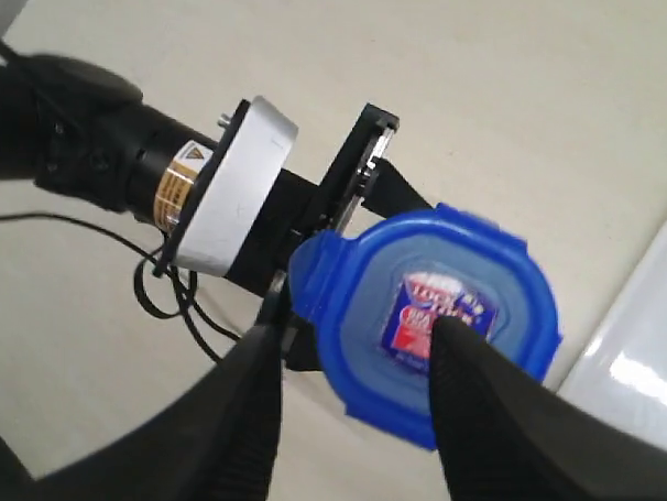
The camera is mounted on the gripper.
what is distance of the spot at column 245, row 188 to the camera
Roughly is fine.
Somewhere near 21 cm.
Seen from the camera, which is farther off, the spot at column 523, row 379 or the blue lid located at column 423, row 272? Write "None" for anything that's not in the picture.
That would be the blue lid located at column 423, row 272.
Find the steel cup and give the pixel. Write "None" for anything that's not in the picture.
None
